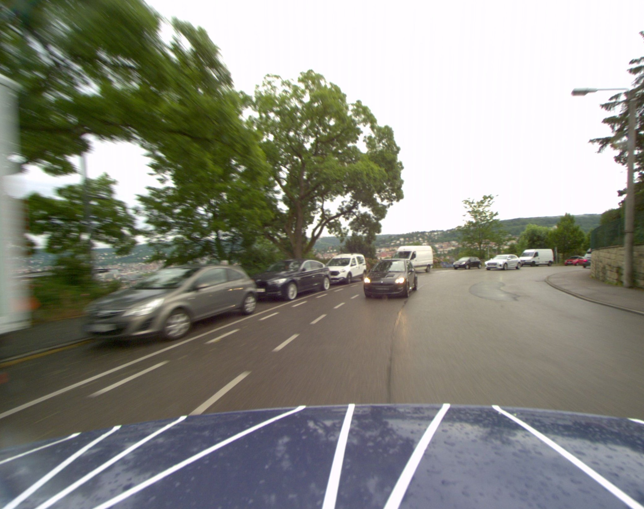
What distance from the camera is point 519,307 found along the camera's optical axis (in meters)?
7.87

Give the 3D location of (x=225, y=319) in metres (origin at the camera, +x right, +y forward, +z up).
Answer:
(-2.71, 8.38, -1.88)

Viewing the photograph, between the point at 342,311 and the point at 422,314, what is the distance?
2.44 metres

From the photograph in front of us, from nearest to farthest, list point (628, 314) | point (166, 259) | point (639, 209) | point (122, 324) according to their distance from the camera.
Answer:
point (122, 324) < point (628, 314) < point (639, 209) < point (166, 259)

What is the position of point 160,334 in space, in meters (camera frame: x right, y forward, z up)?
(-2.99, 5.59, -1.51)

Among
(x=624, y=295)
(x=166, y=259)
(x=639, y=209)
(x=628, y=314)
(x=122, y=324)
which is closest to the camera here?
(x=122, y=324)

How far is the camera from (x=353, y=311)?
8310 mm

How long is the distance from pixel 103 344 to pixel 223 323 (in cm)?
269

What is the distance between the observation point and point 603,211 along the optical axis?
14.8m

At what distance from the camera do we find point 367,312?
7981 millimetres

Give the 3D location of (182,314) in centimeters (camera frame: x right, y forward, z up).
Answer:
(-278, 599, -123)

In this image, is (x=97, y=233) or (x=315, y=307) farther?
(x=97, y=233)

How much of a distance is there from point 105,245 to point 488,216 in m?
43.6

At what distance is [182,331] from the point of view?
5963 mm

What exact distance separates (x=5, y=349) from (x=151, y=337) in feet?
8.00

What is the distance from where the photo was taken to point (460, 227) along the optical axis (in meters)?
41.8

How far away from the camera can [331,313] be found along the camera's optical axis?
8.41 metres

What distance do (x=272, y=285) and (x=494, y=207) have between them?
42300mm

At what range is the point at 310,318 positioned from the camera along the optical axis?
7943 mm

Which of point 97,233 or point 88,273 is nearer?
point 88,273

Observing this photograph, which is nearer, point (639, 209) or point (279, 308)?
point (279, 308)

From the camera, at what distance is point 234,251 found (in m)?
15.8

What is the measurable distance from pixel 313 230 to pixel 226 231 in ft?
38.3
